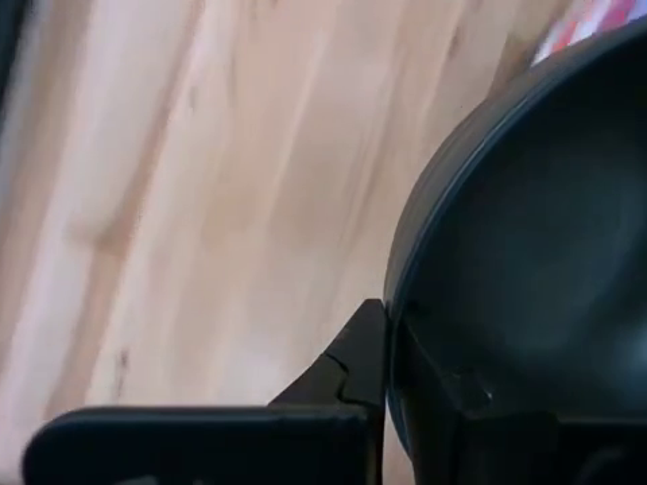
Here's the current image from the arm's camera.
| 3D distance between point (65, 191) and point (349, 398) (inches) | 12.6 |
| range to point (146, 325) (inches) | 13.4 |
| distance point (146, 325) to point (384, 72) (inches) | 10.5 |
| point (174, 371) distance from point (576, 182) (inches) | 12.4 |
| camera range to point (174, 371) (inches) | 13.7 |
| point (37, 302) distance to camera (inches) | 12.9 |
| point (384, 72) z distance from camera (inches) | 13.3 |
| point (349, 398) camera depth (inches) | 2.4 |
